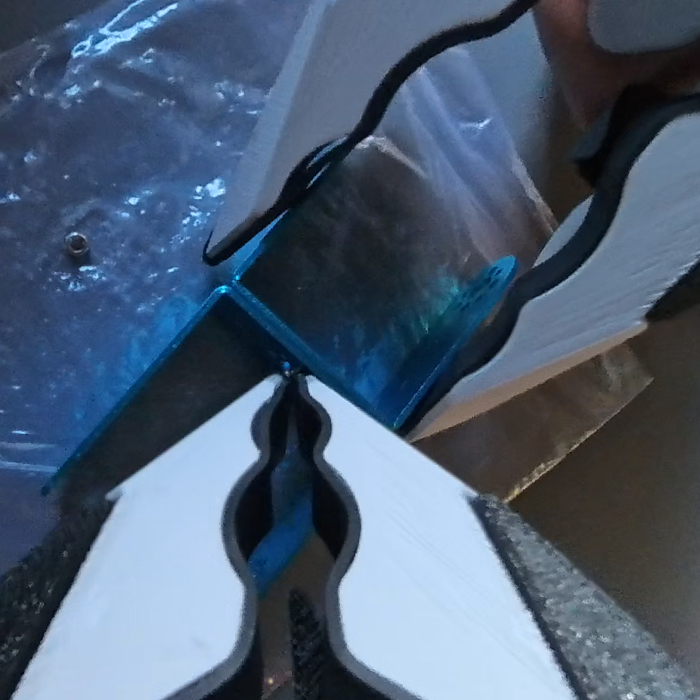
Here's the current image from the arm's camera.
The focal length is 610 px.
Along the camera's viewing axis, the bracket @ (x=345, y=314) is 18.0 centimeters out.
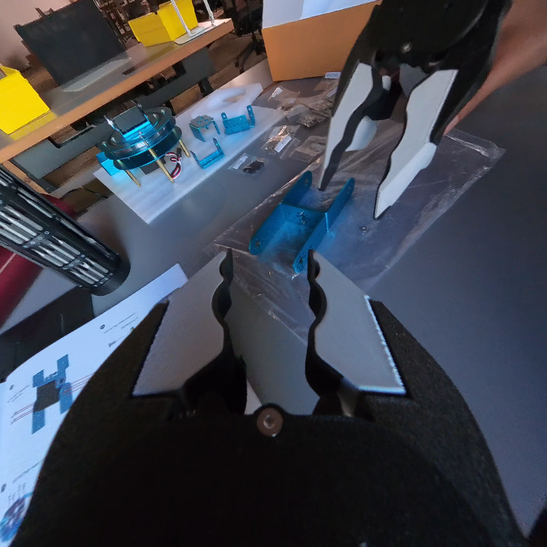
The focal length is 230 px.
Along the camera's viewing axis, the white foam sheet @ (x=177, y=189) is 36.0 centimeters out.
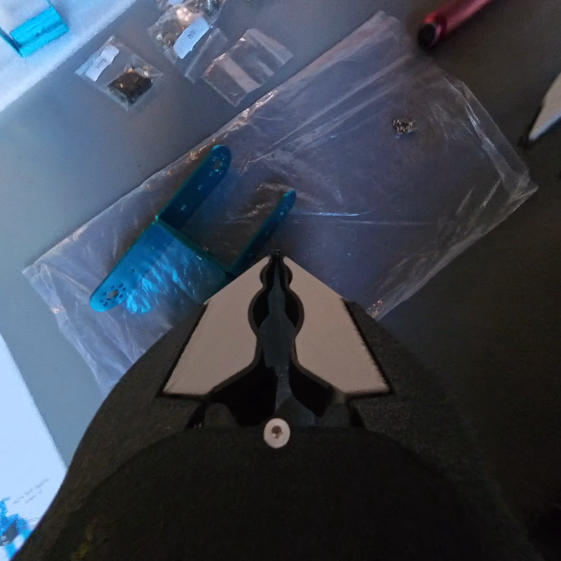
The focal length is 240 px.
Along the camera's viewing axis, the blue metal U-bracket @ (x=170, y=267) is 15.8 centimeters out.
